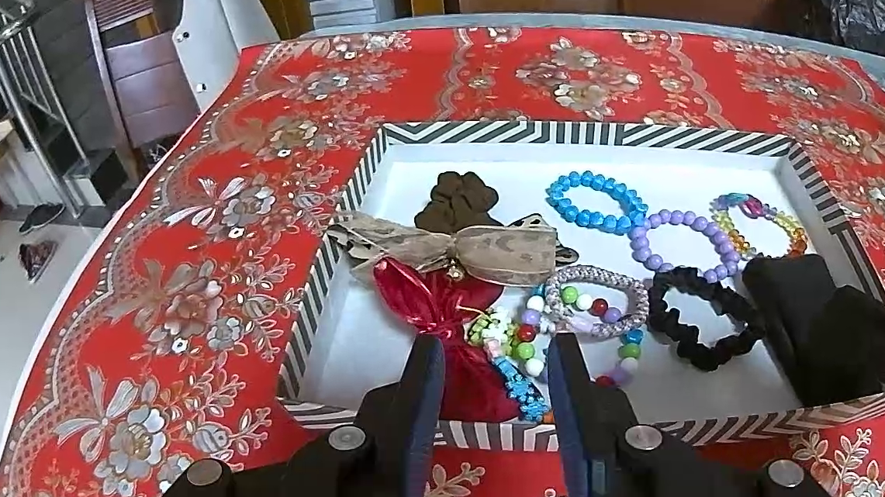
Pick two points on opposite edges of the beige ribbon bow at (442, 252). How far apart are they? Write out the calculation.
True size ≈ 11.5 cm
Edges: (347, 245), (554, 261)
Size in the image = √((554 − 347)² + (261 − 245)²) = 208 px
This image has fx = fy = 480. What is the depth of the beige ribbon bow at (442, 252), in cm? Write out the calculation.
Depth = focal length × true size ÷ size in the image = 480 × 11.5 ÷ 208 = 26.5 cm
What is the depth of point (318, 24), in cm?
111.4
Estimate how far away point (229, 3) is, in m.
0.76
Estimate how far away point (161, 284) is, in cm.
28.9
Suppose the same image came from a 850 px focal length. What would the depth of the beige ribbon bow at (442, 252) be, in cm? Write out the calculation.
Depth = focal length × true size ÷ size in the image = 850 × 11.5 ÷ 208 = 47.0 cm
